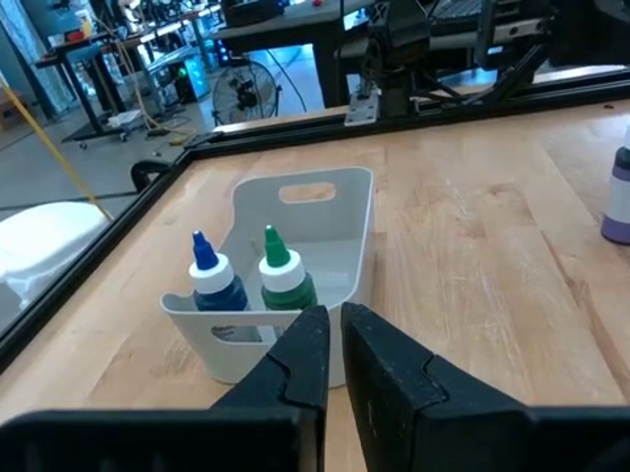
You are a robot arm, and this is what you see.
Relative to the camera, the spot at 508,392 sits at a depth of 11.0 inches.
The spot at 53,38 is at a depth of 149.5 inches.
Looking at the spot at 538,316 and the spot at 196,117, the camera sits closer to the spot at 538,316.
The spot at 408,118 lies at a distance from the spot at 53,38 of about 171.4 inches.
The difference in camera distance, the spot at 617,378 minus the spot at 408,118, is -16.8 inches.
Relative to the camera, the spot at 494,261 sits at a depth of 15.3 inches.
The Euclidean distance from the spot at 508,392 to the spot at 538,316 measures 3.0 inches.
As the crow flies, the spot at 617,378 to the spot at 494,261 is 5.4 inches.
